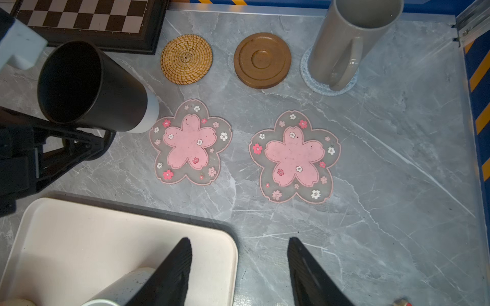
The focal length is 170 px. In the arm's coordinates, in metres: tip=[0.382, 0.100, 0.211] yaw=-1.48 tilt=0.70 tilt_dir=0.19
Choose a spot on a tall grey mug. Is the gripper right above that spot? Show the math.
Tall grey mug: pixel (344, 39)
Where the gripper would land: (248, 209)
Gap right in the image ≈ 0.133 m
Gap up in the image ≈ 0.205 m
Image right, in the arm's axes = (cos(yaw), sin(yaw)) = (cos(-1.48), sin(-1.48)) = (0.091, -0.996)
Image up, in the arm's axes = (-sin(yaw), cos(yaw)) = (0.996, 0.091)
Move = gap right × image right + gap up × image up = 0.133 × (0.091, -0.996) + 0.205 × (0.996, 0.091) = (0.216, -0.114) m
Goal = tip + move = (0.382, 0.100) + (0.216, -0.114) = (0.598, -0.014) m
Distance to move = √(0.216² + (-0.114)²) = 0.244 m
Lined up (within 0.02 m)? 0.244 ≥ 0.02, so no
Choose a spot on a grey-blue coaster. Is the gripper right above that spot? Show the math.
Grey-blue coaster: pixel (310, 79)
Where the gripper would land: (248, 209)
Gap right in the image ≈ 0.120 m
Gap up in the image ≈ 0.215 m
Image right, in the arm's axes = (cos(yaw), sin(yaw)) = (cos(-1.48), sin(-1.48)) = (0.091, -0.996)
Image up, in the arm's axes = (-sin(yaw), cos(yaw)) = (0.996, 0.091)
Move = gap right × image right + gap up × image up = 0.120 × (0.091, -0.996) + 0.215 × (0.996, 0.091) = (0.225, -0.100) m
Goal = tip + move = (0.382, 0.100) + (0.225, -0.100) = (0.607, 0.000) m
Distance to move = √(0.225² + (-0.100)²) = 0.246 m
Lined up (within 0.02 m)? 0.246 ≥ 0.02, so no
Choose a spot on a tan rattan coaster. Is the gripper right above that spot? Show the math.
Tan rattan coaster: pixel (186, 59)
Where the gripper would land: (248, 209)
Gap right in the image ≈ -0.118 m
Gap up in the image ≈ 0.272 m
Image right, in the arm's axes = (cos(yaw), sin(yaw)) = (cos(-1.48), sin(-1.48)) = (0.091, -0.996)
Image up, in the arm's axes = (-sin(yaw), cos(yaw)) = (0.996, 0.091)
Move = gap right × image right + gap up × image up = -0.118 × (0.091, -0.996) + 0.272 × (0.996, 0.091) = (0.260, 0.142) m
Goal = tip + move = (0.382, 0.100) + (0.260, 0.142) = (0.642, 0.242) m
Distance to move = √(0.260² + 0.142²) = 0.296 m
Lined up (within 0.02 m)? 0.296 ≥ 0.02, so no
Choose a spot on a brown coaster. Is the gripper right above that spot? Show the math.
Brown coaster: pixel (262, 60)
Where the gripper would land: (248, 209)
Gap right in the image ≈ 0.034 m
Gap up in the image ≈ 0.259 m
Image right, in the arm's axes = (cos(yaw), sin(yaw)) = (cos(-1.48), sin(-1.48)) = (0.091, -0.996)
Image up, in the arm's axes = (-sin(yaw), cos(yaw)) = (0.996, 0.091)
Move = gap right × image right + gap up × image up = 0.034 × (0.091, -0.996) + 0.259 × (0.996, 0.091) = (0.261, -0.010) m
Goal = tip + move = (0.382, 0.100) + (0.261, -0.010) = (0.643, 0.090) m
Distance to move = √(0.261² + (-0.010)²) = 0.261 m
Lined up (within 0.02 m)? 0.261 ≥ 0.02, so no
